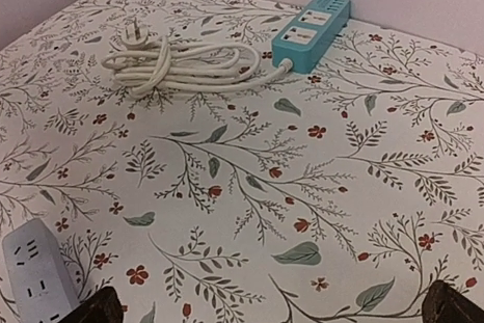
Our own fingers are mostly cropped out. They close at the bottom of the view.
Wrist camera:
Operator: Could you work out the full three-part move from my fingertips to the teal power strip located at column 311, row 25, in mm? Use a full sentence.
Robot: To bring the fingertips to the teal power strip located at column 311, row 25, the gripper must move 53 mm to the right, 24 mm up and 368 mm forward.
